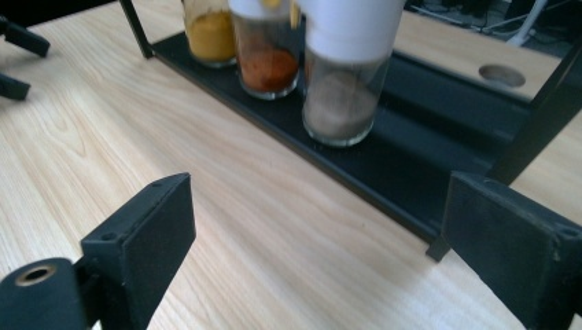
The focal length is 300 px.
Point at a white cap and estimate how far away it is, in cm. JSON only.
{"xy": [352, 25], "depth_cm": 17.3}
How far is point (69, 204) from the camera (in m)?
0.23
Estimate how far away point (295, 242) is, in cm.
21.2
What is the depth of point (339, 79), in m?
0.20
